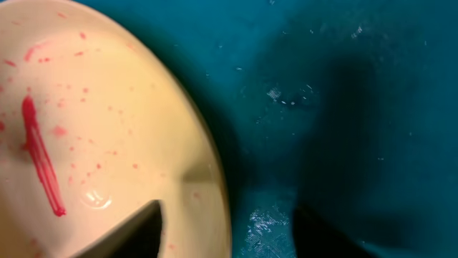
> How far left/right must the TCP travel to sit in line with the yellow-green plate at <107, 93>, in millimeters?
left by 57
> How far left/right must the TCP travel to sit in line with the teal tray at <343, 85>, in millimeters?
right by 41
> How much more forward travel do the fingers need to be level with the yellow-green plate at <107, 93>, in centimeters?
3.5
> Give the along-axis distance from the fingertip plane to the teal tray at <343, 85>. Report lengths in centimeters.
0.7
